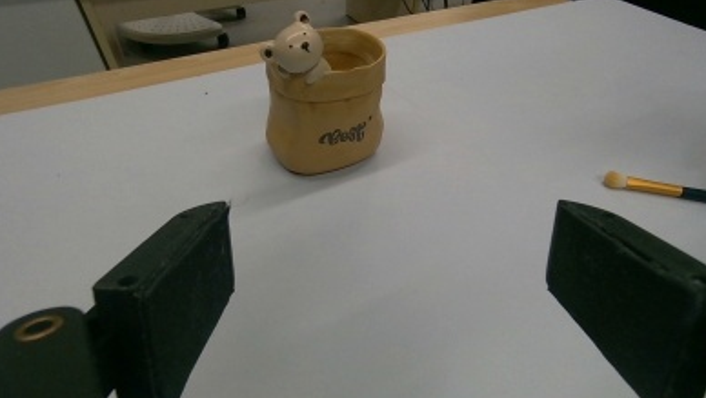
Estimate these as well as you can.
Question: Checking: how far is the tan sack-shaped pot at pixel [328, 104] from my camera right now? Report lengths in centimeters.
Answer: Approximately 24.6 centimeters

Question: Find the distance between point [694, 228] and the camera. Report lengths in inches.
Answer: Approximately 10.1 inches

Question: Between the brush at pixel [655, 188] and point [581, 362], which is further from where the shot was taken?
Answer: The brush at pixel [655, 188]

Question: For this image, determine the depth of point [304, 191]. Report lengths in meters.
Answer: Approximately 0.272 meters

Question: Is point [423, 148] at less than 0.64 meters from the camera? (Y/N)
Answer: Y

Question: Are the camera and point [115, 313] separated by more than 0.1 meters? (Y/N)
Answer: N

